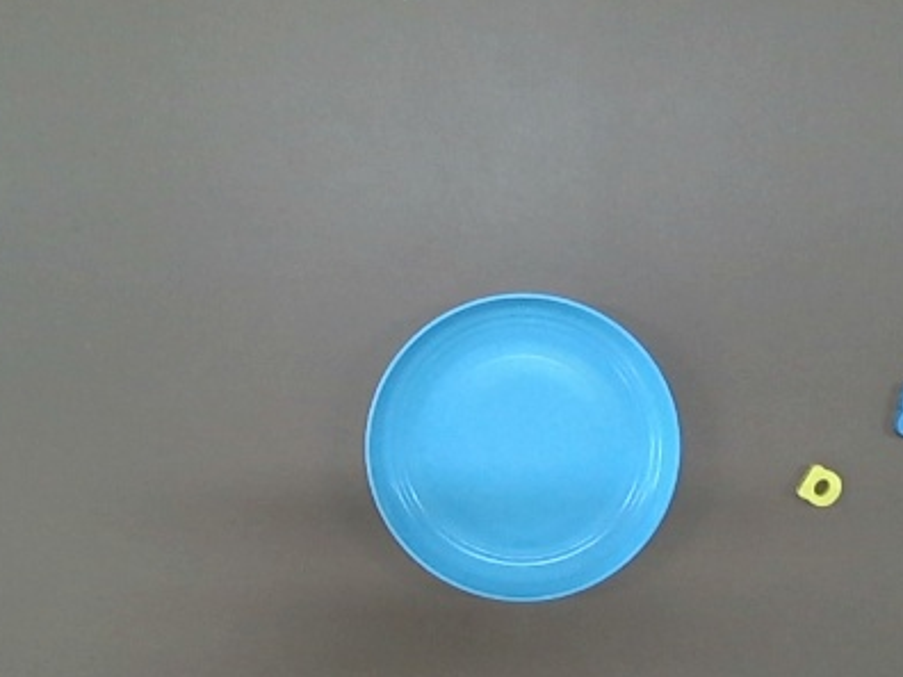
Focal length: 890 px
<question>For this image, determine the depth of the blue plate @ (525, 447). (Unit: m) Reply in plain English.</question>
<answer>The distance from the camera to the blue plate @ (525, 447) is 0.575 m.</answer>
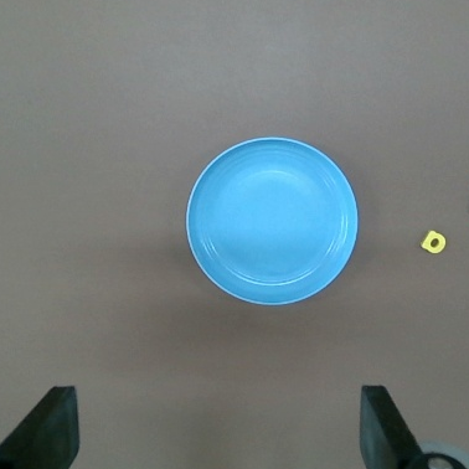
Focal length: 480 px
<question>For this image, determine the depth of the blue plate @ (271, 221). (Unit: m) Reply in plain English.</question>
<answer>The distance from the camera to the blue plate @ (271, 221) is 0.575 m.</answer>
